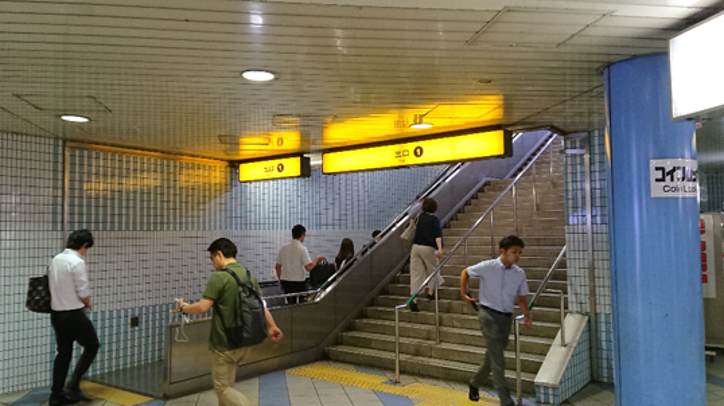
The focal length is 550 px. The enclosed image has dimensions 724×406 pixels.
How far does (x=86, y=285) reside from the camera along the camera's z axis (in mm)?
5825

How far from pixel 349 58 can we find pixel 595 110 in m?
3.30

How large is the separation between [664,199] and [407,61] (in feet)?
7.39

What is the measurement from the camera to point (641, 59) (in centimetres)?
441

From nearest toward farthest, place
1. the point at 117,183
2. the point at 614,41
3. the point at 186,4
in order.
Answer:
1. the point at 186,4
2. the point at 614,41
3. the point at 117,183

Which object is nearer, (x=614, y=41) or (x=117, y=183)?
(x=614, y=41)

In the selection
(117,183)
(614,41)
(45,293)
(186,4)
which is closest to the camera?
(186,4)

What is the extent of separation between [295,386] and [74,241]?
3.03m

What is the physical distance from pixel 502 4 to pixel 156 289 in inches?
272

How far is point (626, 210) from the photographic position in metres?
4.43

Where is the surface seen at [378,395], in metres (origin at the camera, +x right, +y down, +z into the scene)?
(0.19, 2.17, 6.14)

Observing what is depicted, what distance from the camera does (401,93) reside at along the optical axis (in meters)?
5.36

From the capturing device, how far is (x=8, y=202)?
665 cm

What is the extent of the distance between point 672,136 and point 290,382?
16.3ft

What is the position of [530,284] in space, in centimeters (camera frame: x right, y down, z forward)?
(257, 124, 844)

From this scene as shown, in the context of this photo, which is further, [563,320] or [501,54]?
[563,320]

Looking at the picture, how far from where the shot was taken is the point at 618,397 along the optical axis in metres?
4.55

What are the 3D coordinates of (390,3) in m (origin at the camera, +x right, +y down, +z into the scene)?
(0.17, -1.17, 3.23)

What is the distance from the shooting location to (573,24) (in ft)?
12.0

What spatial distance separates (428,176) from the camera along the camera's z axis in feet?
47.0

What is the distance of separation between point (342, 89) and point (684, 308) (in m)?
3.36

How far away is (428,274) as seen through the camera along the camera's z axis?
8340mm

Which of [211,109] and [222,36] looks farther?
[211,109]
